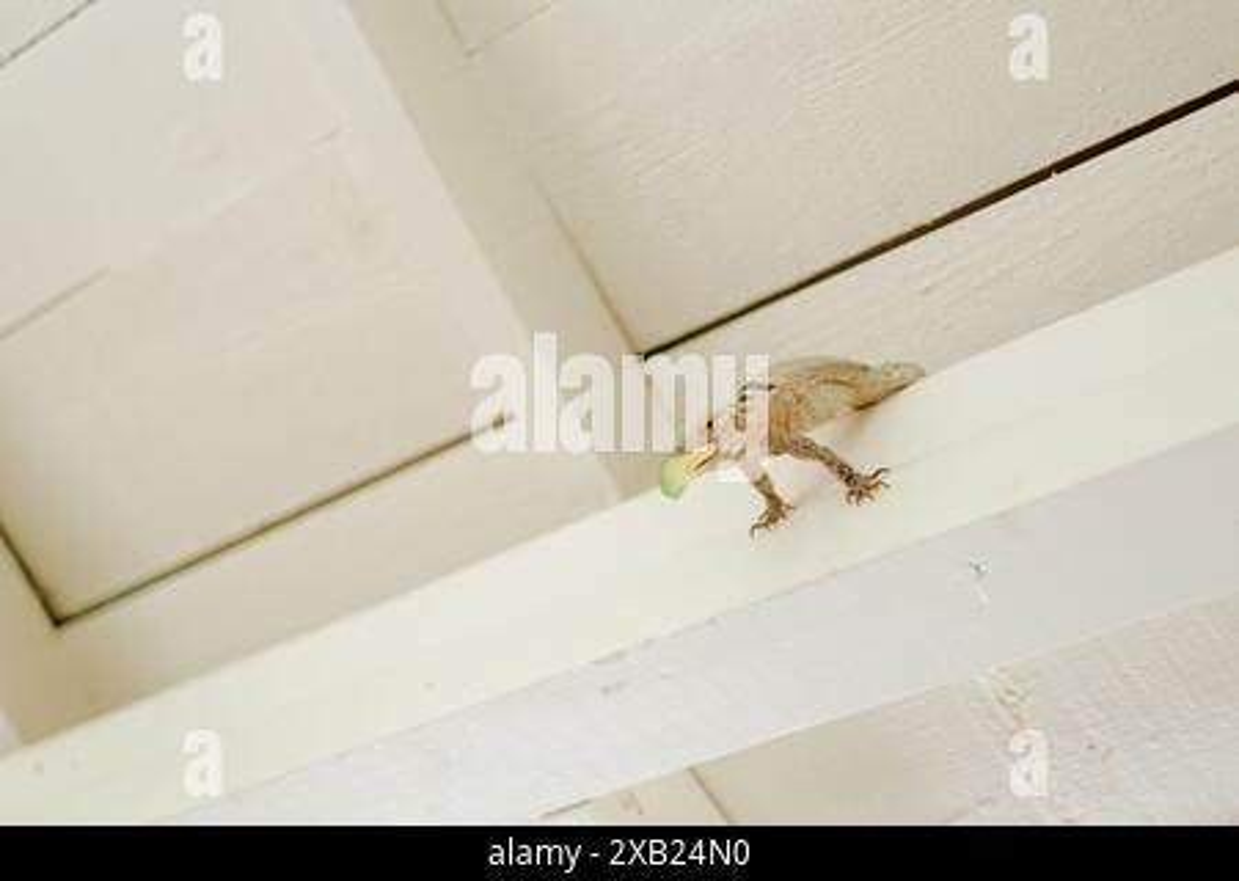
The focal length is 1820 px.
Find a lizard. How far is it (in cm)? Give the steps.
Location: (791, 425)
Edges: (662, 488), (920, 367)
Size in the image = √((920 − 662)² + (488 − 367)²) = 285 px
Physical size ≈ 13.0 cm
Distance from the camera = focal length × physical size / size in the image = 1820 × 13.0 / 285 = 83.0 cm
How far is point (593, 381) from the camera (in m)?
0.902
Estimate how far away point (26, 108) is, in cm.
101.0
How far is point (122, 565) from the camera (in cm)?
111.5
